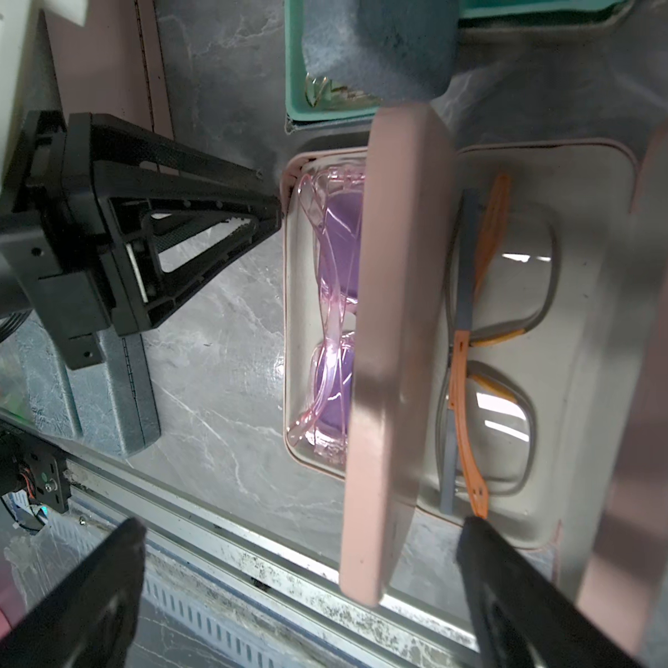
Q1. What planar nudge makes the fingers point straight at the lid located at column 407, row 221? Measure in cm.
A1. right by 3.2 cm / up by 6.6 cm

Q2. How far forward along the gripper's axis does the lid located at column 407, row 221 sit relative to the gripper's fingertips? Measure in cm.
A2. 4.2 cm

